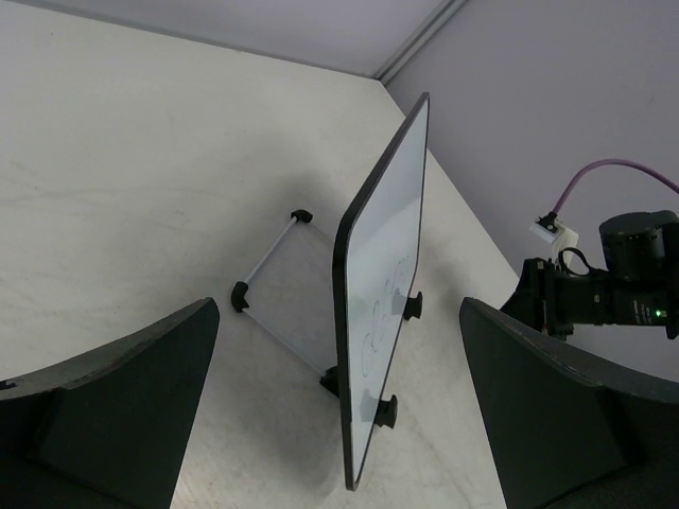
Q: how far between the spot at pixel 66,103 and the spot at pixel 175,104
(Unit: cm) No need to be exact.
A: Roughly 10 centimeters in a straight line.
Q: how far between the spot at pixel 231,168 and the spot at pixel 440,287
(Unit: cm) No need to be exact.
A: Roughly 32 centimeters in a straight line.
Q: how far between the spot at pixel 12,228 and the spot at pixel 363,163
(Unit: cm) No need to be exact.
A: Roughly 45 centimeters in a straight line.
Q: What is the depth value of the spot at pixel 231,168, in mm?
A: Maybe 418 millimeters.
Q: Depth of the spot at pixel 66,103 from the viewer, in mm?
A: The camera is 329 millimeters from the spot at pixel 66,103.
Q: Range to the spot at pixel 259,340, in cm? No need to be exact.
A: 33 centimeters, roughly.
